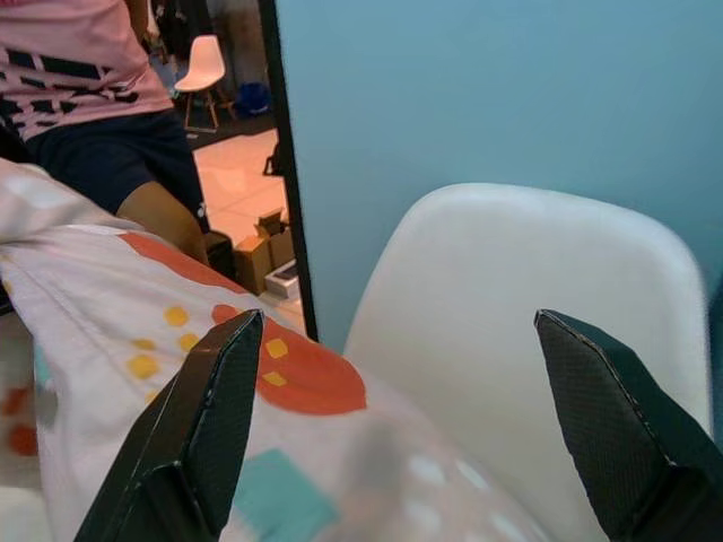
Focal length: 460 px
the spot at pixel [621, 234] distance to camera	31 centimetres
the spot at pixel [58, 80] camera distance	88 centimetres
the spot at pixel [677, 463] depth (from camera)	7 centimetres
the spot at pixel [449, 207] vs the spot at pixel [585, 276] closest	the spot at pixel [585, 276]
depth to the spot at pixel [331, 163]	52 centimetres
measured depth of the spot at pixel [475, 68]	37 centimetres
